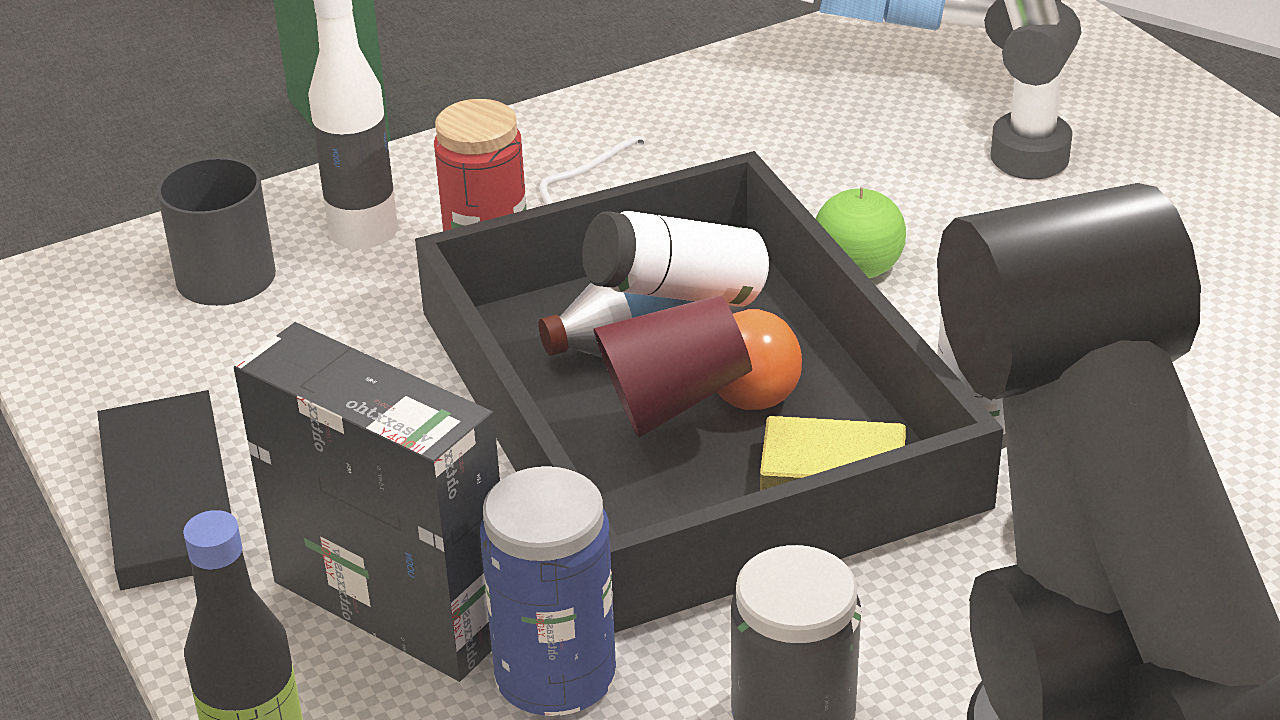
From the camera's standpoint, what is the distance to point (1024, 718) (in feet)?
3.934

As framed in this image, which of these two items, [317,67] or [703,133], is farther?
[703,133]

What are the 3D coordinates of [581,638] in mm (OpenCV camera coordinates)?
(-37, 175, 1291)

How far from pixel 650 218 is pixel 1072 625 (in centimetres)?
49.4

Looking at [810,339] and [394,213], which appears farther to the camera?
[394,213]

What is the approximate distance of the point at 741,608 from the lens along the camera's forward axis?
4.111ft

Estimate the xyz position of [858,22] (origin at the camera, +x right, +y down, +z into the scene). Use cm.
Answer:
(21.8, -33.6, 204.5)

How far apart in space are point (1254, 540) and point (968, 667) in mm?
245

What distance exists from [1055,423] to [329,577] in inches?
20.30

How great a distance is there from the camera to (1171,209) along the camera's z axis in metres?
1.134

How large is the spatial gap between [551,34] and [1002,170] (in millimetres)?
1891

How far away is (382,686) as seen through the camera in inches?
53.49

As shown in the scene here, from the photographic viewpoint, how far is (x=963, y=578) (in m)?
1.423

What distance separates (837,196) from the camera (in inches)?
66.27

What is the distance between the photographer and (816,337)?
5.374ft

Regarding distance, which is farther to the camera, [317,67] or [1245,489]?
[317,67]

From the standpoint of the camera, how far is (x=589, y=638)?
1.296 metres
